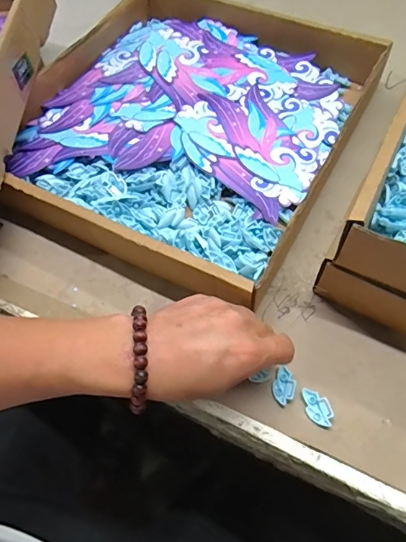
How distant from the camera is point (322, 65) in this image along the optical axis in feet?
1.799

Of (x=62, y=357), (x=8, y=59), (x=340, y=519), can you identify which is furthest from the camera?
(x=340, y=519)

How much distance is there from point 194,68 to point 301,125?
0.504 feet

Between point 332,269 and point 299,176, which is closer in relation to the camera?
point 332,269

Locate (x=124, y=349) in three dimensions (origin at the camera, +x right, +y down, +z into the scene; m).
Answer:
(-0.050, 0.051, 0.274)

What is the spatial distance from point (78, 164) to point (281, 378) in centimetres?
30.6

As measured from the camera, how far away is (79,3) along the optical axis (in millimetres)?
683

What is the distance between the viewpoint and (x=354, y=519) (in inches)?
31.24

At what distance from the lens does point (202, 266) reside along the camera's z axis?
0.351m

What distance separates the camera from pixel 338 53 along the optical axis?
0.533 m

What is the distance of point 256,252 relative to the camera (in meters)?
0.402

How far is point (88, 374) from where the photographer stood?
26.8 centimetres

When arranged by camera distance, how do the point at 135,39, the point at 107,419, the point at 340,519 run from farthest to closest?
1. the point at 107,419
2. the point at 340,519
3. the point at 135,39

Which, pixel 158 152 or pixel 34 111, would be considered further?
pixel 34 111

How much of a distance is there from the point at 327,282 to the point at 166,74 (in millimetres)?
327

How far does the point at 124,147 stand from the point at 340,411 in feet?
1.116

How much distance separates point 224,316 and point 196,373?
0.146 ft

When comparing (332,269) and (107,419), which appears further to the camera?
(107,419)

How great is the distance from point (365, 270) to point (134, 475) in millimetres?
827

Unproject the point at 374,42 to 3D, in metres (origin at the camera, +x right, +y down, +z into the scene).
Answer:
(0.204, -0.270, 0.509)

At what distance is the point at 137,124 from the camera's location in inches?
18.96

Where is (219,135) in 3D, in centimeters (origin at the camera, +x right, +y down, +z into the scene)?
(1.8, -14.9, 47.3)

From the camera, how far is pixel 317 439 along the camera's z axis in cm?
33.1
